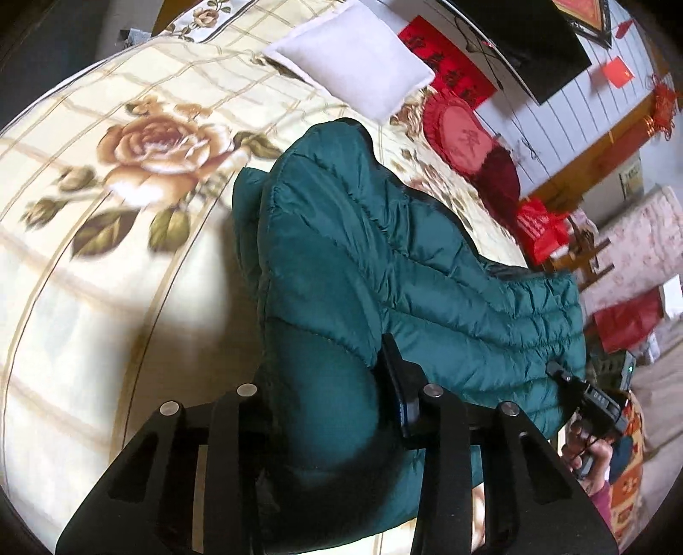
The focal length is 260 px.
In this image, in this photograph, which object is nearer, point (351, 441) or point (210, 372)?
point (351, 441)

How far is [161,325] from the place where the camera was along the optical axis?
0.154 metres

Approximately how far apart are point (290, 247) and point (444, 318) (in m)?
0.126

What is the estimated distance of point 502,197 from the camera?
3.651ft

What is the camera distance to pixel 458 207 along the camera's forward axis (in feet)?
2.059

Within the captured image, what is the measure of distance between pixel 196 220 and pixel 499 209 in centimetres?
129.4

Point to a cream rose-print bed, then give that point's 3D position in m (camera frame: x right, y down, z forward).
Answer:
(128, 264), at (-0.161, -0.011, 0.155)

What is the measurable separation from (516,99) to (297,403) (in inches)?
55.34

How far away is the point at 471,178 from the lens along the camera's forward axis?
100.4 cm

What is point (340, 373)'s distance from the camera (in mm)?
80

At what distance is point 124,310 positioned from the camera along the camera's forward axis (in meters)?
0.140

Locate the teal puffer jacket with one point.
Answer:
(383,255)

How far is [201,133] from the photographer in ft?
0.838

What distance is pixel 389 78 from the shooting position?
566 mm

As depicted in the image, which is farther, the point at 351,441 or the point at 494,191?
the point at 494,191

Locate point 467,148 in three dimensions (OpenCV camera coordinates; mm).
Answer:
(557, -566, 934)

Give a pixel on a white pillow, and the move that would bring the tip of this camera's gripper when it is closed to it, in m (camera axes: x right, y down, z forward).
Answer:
(354, 73), offset (0.042, -0.566, 0.393)

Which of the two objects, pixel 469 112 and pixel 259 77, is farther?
pixel 469 112

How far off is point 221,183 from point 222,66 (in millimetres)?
354

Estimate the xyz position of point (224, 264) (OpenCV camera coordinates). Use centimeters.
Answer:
(-9.4, -1.3, 20.4)
